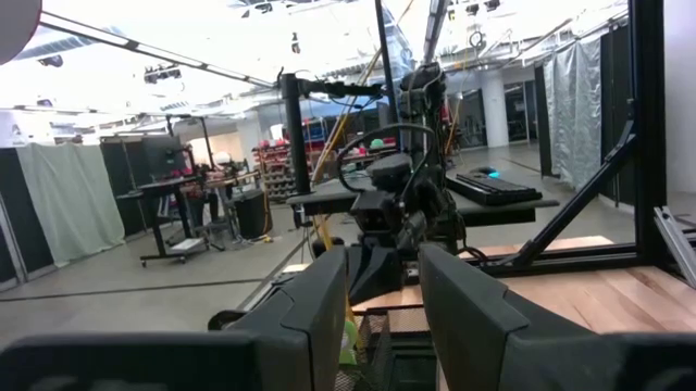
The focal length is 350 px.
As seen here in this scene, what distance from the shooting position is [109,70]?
4.86 metres

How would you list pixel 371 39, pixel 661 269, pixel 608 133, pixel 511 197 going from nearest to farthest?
pixel 661 269 → pixel 511 197 → pixel 608 133 → pixel 371 39

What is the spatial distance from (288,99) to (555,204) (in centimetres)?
83.8

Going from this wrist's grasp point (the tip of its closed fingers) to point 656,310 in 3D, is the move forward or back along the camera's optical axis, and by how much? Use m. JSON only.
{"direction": "forward", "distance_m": 0.393}

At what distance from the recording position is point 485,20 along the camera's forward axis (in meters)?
4.50

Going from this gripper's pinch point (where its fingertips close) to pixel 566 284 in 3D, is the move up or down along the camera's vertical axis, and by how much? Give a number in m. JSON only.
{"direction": "down", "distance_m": 0.131}

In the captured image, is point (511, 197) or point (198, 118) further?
point (198, 118)

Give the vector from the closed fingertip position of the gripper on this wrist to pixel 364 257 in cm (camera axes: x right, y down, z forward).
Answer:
(0.7, 5.3, 32.5)

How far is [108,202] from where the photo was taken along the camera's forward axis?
4.99 meters

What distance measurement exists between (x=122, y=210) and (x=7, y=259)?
1396 millimetres

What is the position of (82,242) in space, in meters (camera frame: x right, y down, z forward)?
(-3.588, 0.583, 4.649)

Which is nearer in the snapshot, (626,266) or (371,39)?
(626,266)

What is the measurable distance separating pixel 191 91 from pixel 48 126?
1.83m

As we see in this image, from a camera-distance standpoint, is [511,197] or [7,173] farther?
[7,173]

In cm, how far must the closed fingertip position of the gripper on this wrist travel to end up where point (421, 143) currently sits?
49.6

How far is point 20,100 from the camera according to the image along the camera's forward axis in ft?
14.20

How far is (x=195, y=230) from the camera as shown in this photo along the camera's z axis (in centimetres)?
470.3

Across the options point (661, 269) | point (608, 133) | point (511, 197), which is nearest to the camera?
point (661, 269)

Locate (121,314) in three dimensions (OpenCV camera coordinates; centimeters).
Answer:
(-190.7, 95.8, 289.4)

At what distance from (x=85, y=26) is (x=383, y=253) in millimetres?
4200

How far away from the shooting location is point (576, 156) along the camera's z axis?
3787mm

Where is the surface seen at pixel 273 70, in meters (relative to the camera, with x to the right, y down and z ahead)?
(-1.073, -1.790, 4.863)

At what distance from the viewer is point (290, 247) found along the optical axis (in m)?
4.06

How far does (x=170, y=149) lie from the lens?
4.81 m

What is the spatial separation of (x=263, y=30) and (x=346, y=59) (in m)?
1.10

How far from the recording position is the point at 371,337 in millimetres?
486

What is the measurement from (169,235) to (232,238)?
3.047 ft
